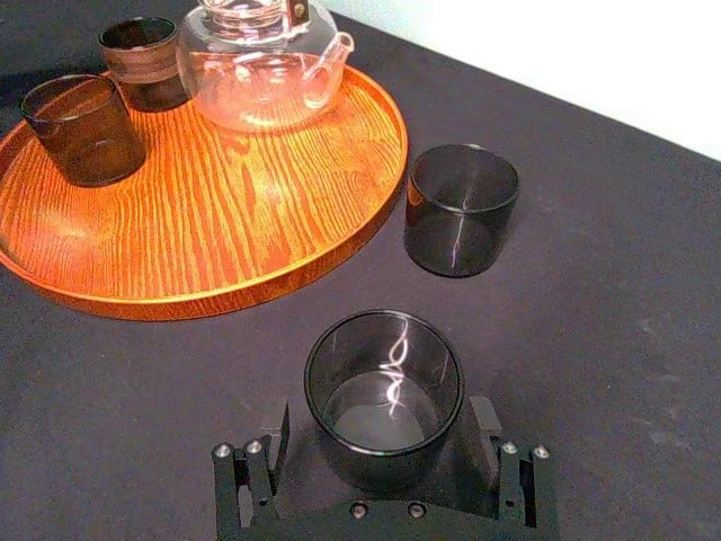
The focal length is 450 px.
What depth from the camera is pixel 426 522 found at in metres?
0.119

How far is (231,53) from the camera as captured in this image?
0.339 m

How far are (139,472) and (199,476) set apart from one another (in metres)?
0.030

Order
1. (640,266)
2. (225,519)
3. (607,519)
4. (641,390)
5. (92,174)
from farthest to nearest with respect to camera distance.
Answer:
(92,174) > (640,266) > (641,390) > (607,519) > (225,519)

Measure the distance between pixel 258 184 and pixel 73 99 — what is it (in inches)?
6.29

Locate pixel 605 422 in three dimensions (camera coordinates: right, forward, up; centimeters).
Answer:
(12.4, 22.5, -7.4)

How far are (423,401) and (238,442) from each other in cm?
9.5

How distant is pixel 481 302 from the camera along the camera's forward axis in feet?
0.898

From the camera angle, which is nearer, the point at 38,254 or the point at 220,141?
the point at 38,254

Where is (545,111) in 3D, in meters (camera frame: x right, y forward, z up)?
(0.168, 0.404, 0.153)

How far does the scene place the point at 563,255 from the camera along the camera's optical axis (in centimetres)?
29.6

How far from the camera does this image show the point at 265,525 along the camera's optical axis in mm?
118

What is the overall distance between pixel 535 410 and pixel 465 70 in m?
0.362

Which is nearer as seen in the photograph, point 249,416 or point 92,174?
point 249,416

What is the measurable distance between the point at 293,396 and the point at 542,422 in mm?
130

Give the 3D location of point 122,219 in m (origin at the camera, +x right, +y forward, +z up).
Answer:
(-0.175, 0.321, 0.042)

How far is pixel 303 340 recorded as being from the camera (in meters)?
0.259

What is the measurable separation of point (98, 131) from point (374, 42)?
0.320 meters

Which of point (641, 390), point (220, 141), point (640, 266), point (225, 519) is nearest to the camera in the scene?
point (225, 519)

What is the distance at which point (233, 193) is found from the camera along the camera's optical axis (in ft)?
1.111

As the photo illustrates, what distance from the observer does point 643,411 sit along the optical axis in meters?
0.228

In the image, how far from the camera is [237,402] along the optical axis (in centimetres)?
23.5

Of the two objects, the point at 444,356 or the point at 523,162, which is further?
the point at 523,162
